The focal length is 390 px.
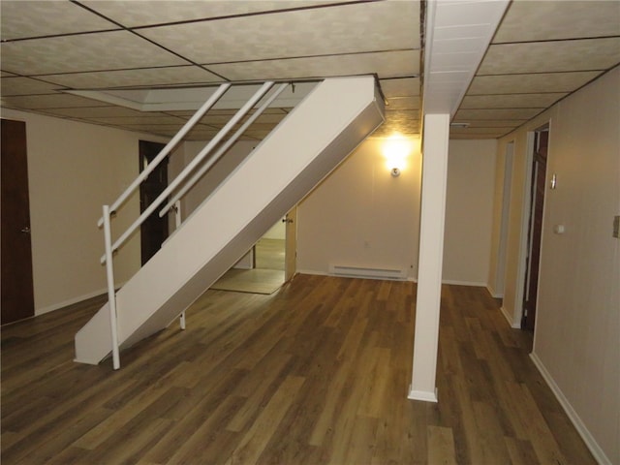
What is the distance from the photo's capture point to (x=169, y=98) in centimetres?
393

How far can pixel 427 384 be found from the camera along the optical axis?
288cm

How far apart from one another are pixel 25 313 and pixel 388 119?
4524 millimetres

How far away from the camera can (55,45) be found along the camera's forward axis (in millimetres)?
2104

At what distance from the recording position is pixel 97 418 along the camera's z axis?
2.59 metres

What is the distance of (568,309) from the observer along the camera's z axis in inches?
110

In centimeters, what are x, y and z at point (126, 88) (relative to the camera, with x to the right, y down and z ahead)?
(-143, -112, 306)

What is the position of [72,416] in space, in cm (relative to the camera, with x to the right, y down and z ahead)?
(-158, 122, 262)

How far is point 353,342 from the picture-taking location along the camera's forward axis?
3.93 meters

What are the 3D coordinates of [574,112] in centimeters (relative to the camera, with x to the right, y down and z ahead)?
(193, -87, 286)

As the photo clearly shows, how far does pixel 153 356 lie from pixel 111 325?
1.62 feet

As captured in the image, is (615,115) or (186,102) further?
(186,102)

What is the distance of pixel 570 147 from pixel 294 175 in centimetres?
209

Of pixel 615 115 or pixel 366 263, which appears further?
pixel 366 263

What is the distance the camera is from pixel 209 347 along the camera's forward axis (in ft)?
12.3

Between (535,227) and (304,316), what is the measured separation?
2720 mm

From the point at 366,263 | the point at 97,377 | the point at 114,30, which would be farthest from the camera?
the point at 366,263

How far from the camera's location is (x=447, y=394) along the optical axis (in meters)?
2.94

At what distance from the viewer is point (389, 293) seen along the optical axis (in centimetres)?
574

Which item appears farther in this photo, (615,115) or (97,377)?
(97,377)

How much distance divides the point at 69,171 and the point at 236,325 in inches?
109

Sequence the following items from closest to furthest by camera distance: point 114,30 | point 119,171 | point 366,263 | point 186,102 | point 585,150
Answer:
point 114,30 < point 585,150 < point 186,102 < point 119,171 < point 366,263

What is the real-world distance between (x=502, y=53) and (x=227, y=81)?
5.79 feet
